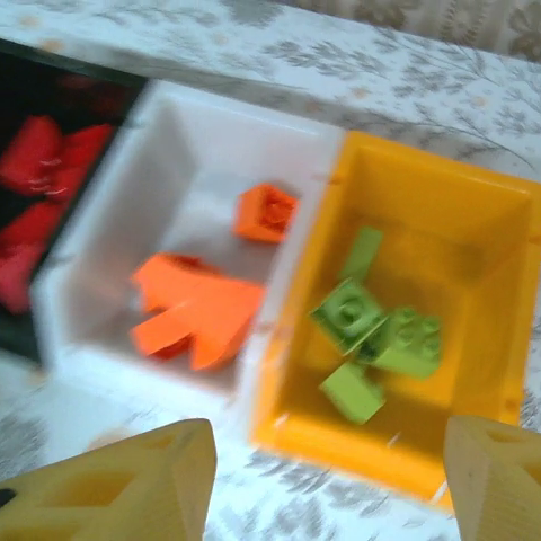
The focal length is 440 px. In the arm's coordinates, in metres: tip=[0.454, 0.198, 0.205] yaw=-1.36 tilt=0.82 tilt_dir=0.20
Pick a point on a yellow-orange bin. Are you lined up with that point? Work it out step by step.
Yellow-orange bin: at (473, 259)
Spot straight below the gripper: (326, 444)
Gap right in the image ≈ 0.106 m
Gap up in the image ≈ 0.117 m
Image right, in the arm's axes = (cos(yaw), sin(yaw)) = (cos(-1.36), sin(-1.36)) = (0.209, -0.978)
Image up, in the arm's axes = (-sin(yaw), cos(yaw)) = (0.978, 0.209)
Move = gap right × image right + gap up × image up = 0.106 × (0.209, -0.978) + 0.117 × (0.978, 0.209) = (0.137, -0.079) m
Target = tip + move = (0.454, 0.198) + (0.137, -0.079) = (0.591, 0.119) m
Distance to move = √(0.137² + (-0.079)²) = 0.158 m
Lined up (within 0.02 m)? 0.158 ≥ 0.02, so no
